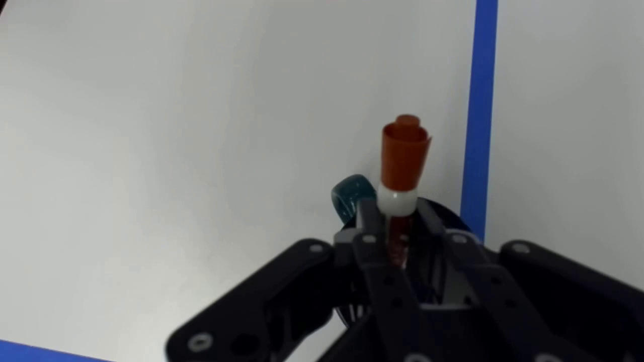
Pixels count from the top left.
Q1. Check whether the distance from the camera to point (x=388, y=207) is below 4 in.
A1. no

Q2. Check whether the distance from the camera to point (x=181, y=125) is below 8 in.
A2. no

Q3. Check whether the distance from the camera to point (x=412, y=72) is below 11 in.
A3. no

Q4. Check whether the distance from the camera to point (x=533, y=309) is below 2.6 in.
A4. no

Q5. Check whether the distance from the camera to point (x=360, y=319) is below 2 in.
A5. no

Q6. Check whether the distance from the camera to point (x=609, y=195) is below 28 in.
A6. yes

